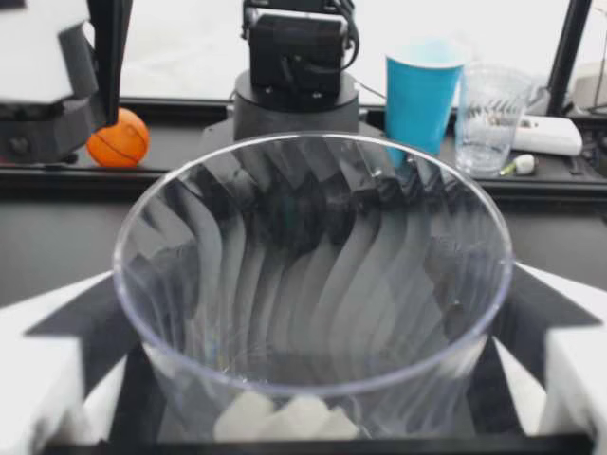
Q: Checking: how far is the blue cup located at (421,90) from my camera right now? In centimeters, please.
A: Around 62.1 cm.
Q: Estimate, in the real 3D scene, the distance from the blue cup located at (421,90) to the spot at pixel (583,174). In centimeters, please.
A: Roughly 20.9 cm.
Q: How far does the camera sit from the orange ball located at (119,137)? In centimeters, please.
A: 59.9 cm or so.
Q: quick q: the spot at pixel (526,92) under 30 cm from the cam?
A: No.
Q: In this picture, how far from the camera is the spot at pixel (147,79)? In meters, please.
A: Estimated at 0.824 m.
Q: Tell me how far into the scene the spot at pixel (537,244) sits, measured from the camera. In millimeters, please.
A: 555 mm, roughly.
